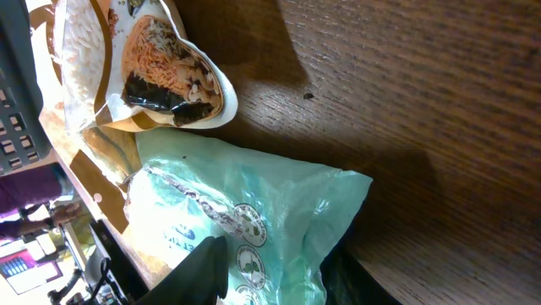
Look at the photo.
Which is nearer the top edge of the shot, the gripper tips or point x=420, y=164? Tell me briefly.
Point x=420, y=164 is closer to the top edge than the gripper tips.
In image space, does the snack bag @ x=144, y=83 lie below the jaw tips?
No.
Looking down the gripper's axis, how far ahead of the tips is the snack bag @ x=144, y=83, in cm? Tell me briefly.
The gripper's remaining advance to be level with the snack bag @ x=144, y=83 is 2.1 centimeters.
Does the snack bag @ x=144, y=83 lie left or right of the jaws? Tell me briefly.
In the photo, the snack bag @ x=144, y=83 is found to the left of the gripper.
